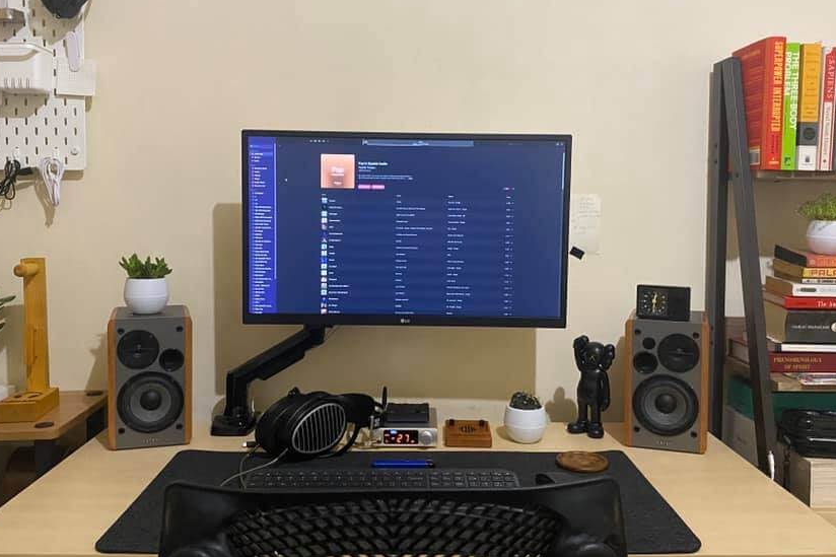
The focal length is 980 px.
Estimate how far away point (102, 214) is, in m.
1.887
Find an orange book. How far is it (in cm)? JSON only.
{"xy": [763, 99], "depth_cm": 174.5}
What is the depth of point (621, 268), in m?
1.908
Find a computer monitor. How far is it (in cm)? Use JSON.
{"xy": [404, 227], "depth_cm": 173.0}
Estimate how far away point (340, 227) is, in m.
1.728
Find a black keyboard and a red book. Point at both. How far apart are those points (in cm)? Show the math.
Black keyboard: pixel (381, 478), depth ~ 151.0 cm
Red book: pixel (816, 360), depth ~ 173.1 cm
Offset in the image plane ~ 77.8 cm
Depth offset = 173.1 - 151.0 = 22.1 cm
Total distance = sqrt(offset in the image plane**2 + depth offset**2) = sqrt(77.8**2 + 22.1**2) = 80.9 cm
